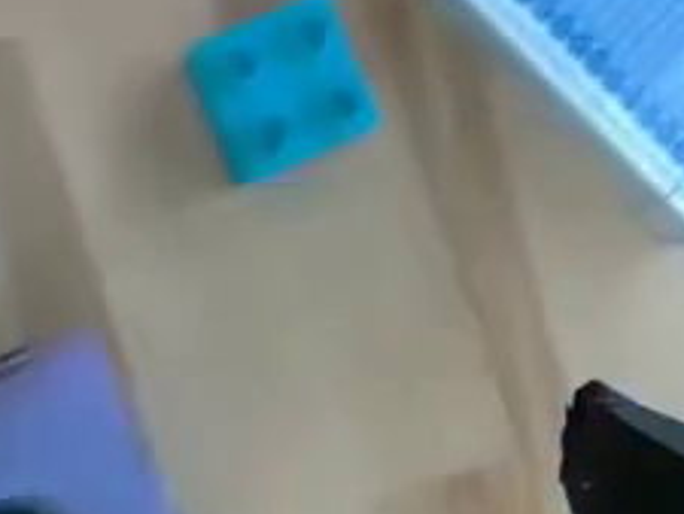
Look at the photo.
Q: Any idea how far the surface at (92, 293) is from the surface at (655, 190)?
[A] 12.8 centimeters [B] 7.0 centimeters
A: A
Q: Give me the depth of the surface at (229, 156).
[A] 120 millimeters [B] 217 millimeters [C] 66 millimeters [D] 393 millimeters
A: B
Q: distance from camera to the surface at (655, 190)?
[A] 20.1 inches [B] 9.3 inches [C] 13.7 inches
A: B
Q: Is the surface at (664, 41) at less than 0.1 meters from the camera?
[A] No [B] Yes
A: A
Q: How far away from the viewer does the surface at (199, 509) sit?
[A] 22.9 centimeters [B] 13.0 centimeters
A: A
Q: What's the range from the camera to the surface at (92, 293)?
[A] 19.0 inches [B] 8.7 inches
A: B
